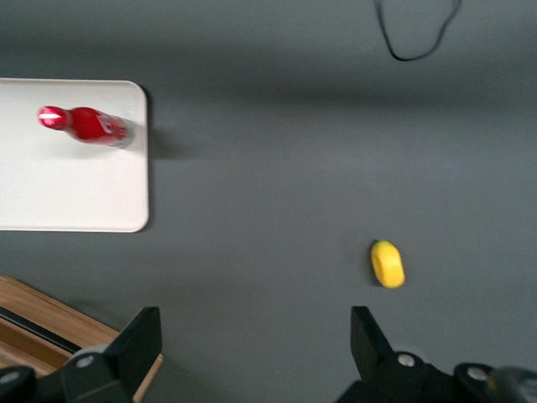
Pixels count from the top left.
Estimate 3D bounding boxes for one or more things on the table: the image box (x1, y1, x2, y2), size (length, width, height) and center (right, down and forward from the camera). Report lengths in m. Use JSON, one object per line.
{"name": "yellow computer mouse", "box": [371, 240, 405, 289], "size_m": [0.080, 0.044, 0.056], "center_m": [0.209, 0.109, 0.578]}

